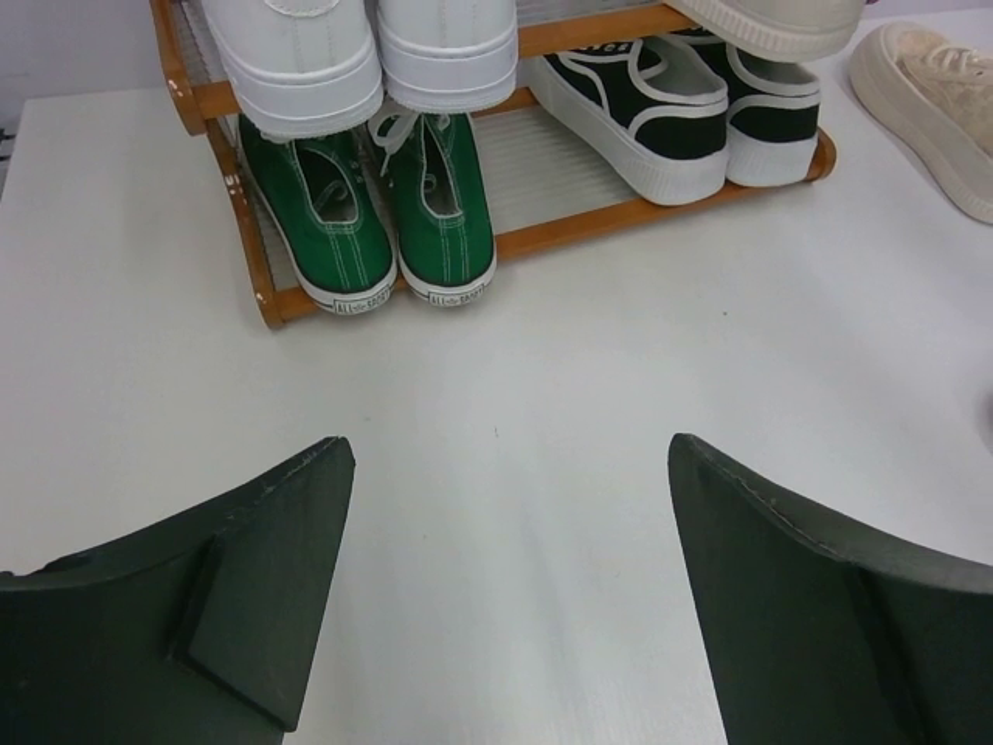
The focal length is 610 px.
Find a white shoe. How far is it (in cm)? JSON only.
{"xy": [773, 30], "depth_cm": 35.6}
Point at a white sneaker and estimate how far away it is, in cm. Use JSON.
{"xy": [301, 62], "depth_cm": 27.7}
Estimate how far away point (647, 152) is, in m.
0.462
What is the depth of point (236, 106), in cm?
32.9
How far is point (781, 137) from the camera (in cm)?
45.8
